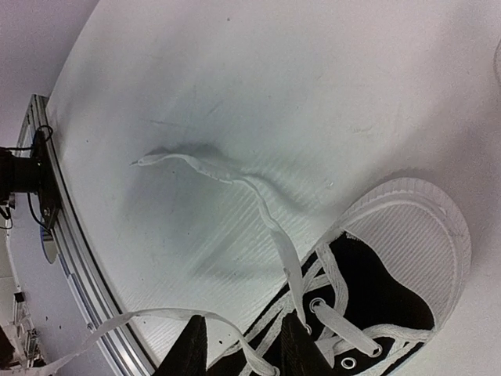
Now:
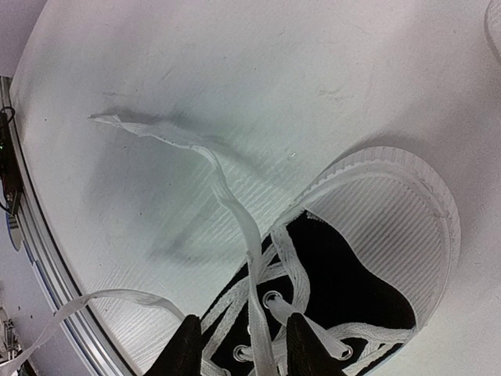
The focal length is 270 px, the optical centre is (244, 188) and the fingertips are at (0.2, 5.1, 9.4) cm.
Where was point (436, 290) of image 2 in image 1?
[451, 296]
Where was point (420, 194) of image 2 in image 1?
[437, 217]
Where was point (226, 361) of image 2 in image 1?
[275, 359]
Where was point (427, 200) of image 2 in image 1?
[442, 222]
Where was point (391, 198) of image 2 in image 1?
[414, 221]
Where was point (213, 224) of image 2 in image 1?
[258, 244]
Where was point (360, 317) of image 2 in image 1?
[389, 319]
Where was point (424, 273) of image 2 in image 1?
[441, 282]
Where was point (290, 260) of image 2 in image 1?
[332, 272]
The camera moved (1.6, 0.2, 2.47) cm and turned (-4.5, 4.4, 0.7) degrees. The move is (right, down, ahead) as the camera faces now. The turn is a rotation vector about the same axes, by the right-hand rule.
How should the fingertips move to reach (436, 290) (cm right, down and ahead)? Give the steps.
Match in image 1: (451, 296)
Lens distortion: too large to triangulate
Depth by eye: about 8.7 cm
Right of the camera: about 8.0 cm
Down from the camera: about 4.2 cm
From the fingertips = (right, down, depth) - fingertips = (8.0, 4.2, 8.7) - (0.2, 5.1, 9.4) = (7.8, -0.9, -0.7) cm
Between the fingers? no
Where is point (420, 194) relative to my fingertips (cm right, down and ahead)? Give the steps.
Match in image 1: (437, 217)
Lens distortion: too large to triangulate
Depth by eye: about 8.8 cm
Right of the camera: about 6.7 cm
Down from the camera: about 0.2 cm
From the fingertips = (right, down, depth) - fingertips = (6.7, 0.2, 8.8) - (0.2, 5.1, 9.4) = (6.5, -4.9, -0.6) cm
Between the fingers? no
